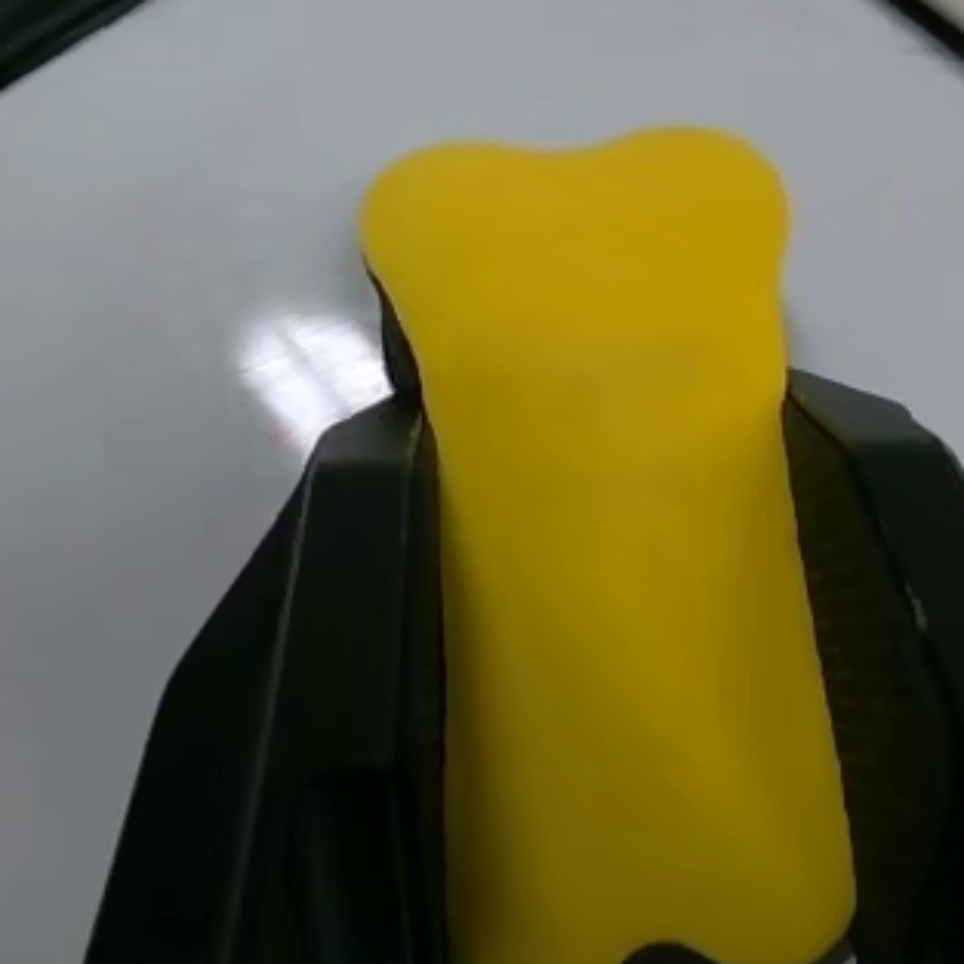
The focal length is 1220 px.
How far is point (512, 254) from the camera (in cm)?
10.3
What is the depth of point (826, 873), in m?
0.08
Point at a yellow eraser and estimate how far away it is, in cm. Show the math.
Pixel: (592, 352)
Edges: (566, 148), (666, 940)
Apparent size = sqrt((666 - 566)^2 + (940 - 148)^2) = 798 px
Actual size: about 6.4 cm
Distance = focal length * actual size / apparent size = 1220 * 6.4 / 798 = 9.8 cm
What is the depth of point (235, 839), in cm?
5.9
